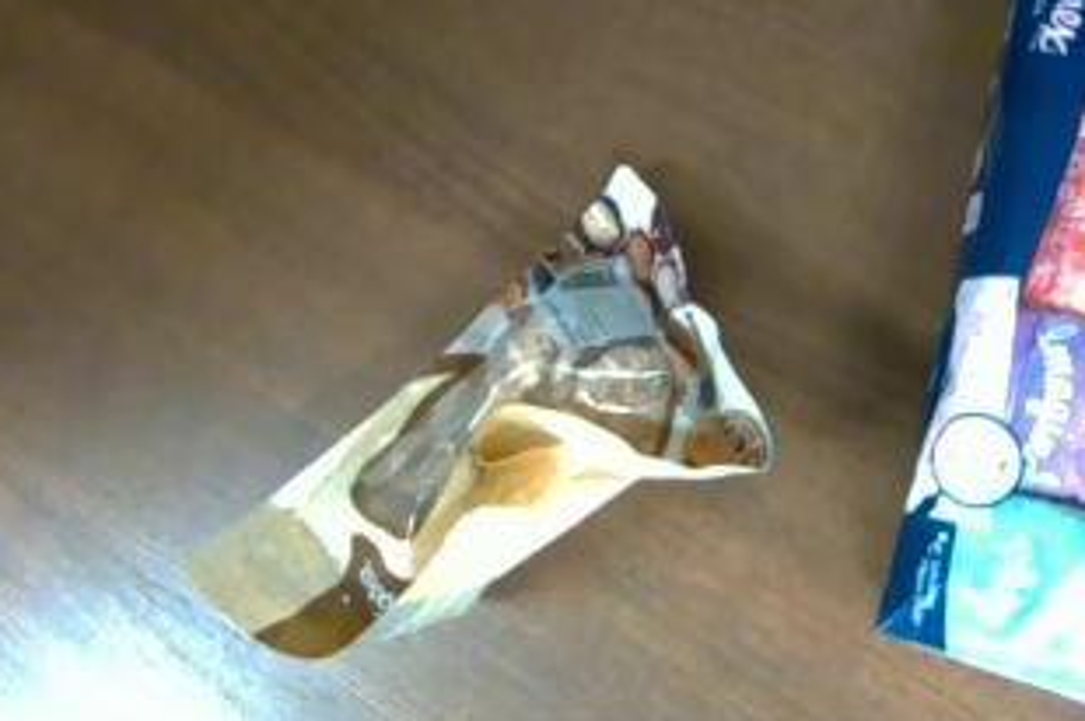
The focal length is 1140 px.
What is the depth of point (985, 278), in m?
0.343
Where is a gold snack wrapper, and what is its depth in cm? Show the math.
Location: (579, 400)
Endpoints: (319, 657), (702, 308)
Apparent size = sqrt((702 - 319)^2 + (657 - 308)^2) = 518 px
Physical size ≈ 17.6 cm
Distance from the camera = focal length * physical size / apparent size = 1140 * 17.6 / 518 = 38.7 cm
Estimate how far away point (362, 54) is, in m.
0.495
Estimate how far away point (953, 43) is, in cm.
41.9
